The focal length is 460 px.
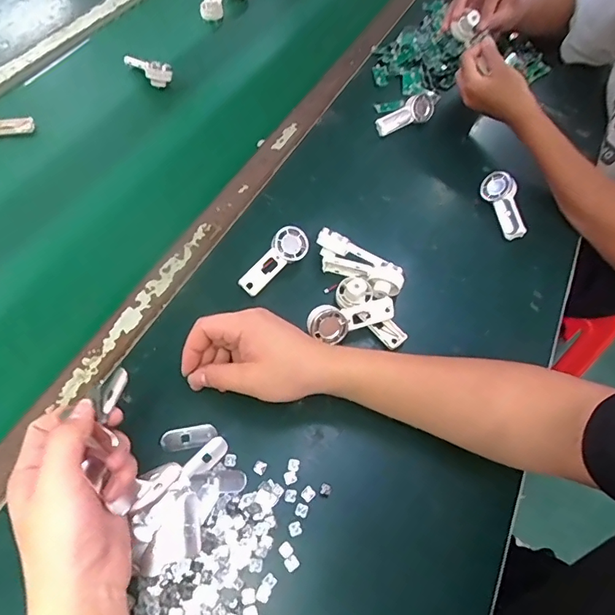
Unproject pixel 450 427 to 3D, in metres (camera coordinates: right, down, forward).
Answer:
(0.130, 0.109, 0.420)

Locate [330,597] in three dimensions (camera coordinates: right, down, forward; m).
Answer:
(0.019, 0.235, 0.374)

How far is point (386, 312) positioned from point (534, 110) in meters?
0.32

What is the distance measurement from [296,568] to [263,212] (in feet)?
1.29

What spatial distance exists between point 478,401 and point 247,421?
0.701 ft

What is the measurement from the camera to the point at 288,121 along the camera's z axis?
26.09 inches

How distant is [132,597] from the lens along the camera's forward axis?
0.36 metres

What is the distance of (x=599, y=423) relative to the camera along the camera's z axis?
367mm

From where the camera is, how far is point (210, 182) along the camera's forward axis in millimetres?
645

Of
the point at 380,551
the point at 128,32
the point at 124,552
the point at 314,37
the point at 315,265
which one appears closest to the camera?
the point at 124,552

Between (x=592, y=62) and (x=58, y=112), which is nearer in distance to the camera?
(x=58, y=112)

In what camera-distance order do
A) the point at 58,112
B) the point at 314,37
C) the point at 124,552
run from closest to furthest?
the point at 124,552 → the point at 58,112 → the point at 314,37

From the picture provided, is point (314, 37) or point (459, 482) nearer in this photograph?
point (459, 482)

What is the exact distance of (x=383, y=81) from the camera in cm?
70.3

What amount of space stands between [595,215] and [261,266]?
418mm

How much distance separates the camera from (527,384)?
15.77 inches

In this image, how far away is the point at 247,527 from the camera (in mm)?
394

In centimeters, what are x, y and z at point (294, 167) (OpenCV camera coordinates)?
(-1.7, -18.9, 62.3)

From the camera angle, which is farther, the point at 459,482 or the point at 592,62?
the point at 592,62

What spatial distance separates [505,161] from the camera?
648mm

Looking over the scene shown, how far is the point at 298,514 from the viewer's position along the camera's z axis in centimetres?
40.5

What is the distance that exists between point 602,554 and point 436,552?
0.13 metres

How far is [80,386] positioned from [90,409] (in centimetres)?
12.6
